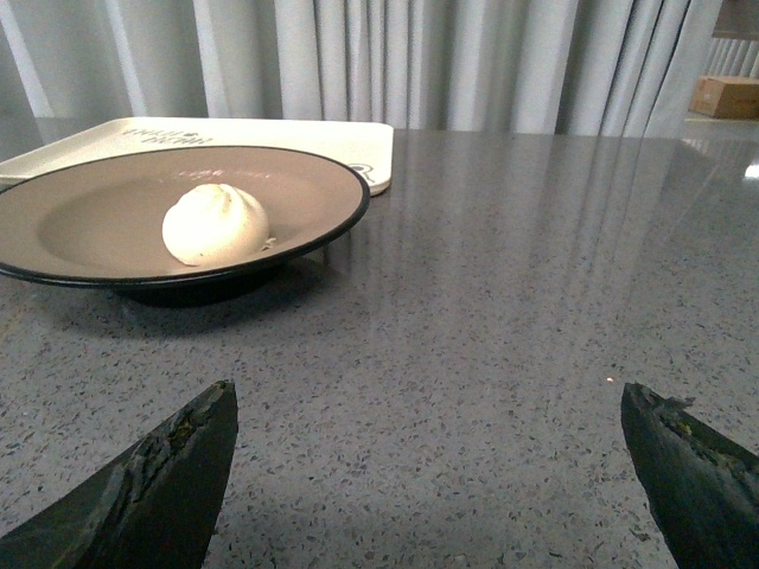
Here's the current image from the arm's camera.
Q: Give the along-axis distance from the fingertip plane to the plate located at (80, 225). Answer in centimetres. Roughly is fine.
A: Approx. 20 cm.
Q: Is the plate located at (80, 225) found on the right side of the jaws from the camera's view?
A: No.
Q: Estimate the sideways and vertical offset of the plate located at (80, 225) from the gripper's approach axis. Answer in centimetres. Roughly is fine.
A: Left by 20 cm, then down by 4 cm.
